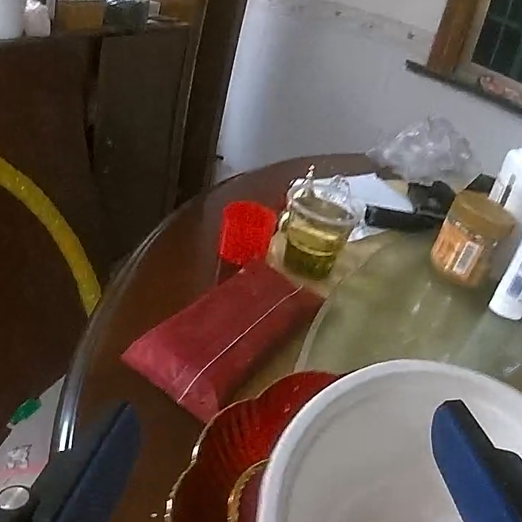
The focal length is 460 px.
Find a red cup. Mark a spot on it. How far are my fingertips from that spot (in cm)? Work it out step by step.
Where the fingertips would meet: at (285, 401), depth ≈ 13.1 cm
Red cup: at (247, 224), depth ≈ 43.6 cm
Forward = object depth - fingertip depth = 43.6 - 13.1 = 30.5 cm
Right of the fingertips ≈ -3.7 cm
Down from the fingertips ≈ -9.0 cm
Total distance = √(forward² + right² + down²) = √(30.5² + (-3.7)² + (-9.0)²) = 32.0 cm
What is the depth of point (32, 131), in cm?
88.0
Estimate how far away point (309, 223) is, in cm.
42.0
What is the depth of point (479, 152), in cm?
151.6
